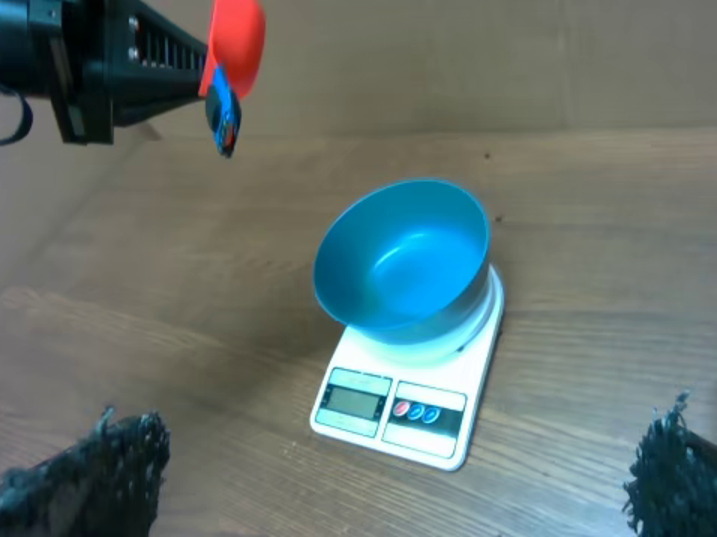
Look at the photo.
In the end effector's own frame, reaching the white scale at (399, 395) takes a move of 0.8 cm to the left, 21.0 cm down and 26.9 cm forward.
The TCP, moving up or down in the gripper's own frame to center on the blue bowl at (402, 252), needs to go 12.8 cm down.
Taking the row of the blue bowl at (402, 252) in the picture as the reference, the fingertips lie below it.
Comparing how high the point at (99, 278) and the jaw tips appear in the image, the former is higher.
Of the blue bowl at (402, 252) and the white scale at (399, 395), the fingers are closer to the white scale.
